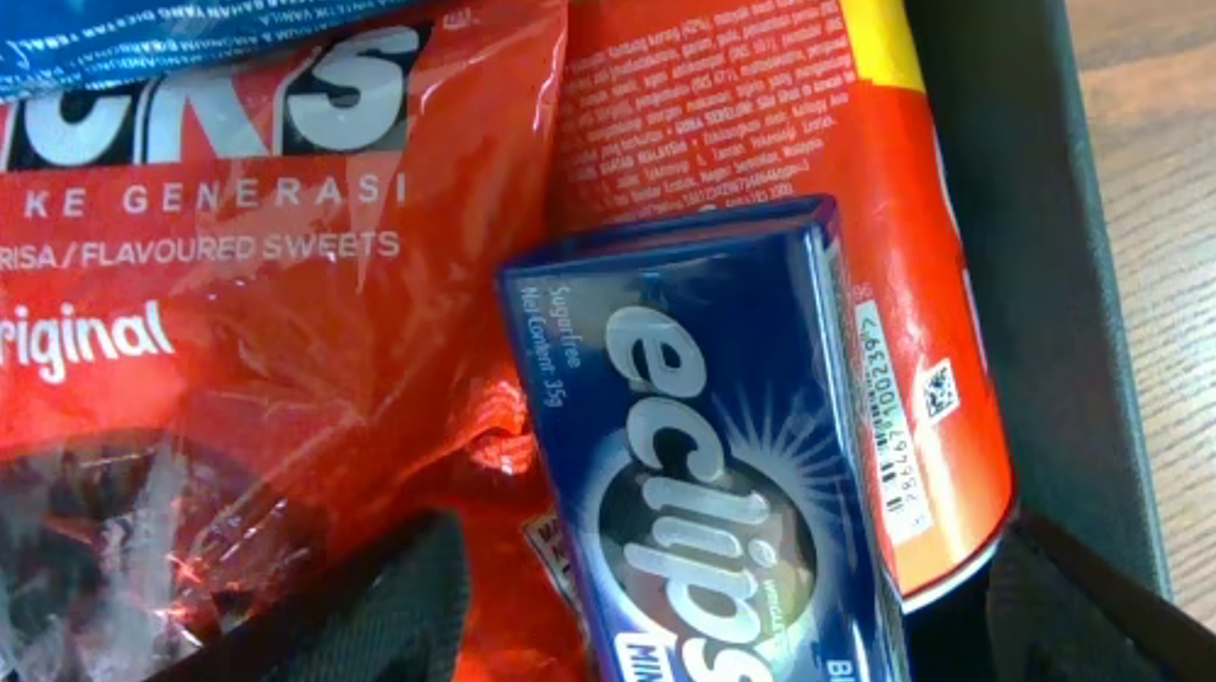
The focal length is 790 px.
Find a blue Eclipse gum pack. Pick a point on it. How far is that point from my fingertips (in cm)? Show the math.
Where the fingertips would meet: at (713, 551), depth ≈ 9.5 cm
Blue Eclipse gum pack: at (671, 315), depth ≈ 8.3 cm
Ahead = object depth − fingertip depth = 8.3 − 9.5 = -1.2 cm
Right of the fingertips ≈ -0.4 cm
Down from the fingertips ≈ -2.9 cm
Straight-line distance = √(ahead² + right² + down²) = √((-1.2)² + (-0.4)² + (-2.9)²) = 3.2 cm
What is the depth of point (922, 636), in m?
0.13
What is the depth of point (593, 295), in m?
0.08
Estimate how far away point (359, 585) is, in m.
0.07
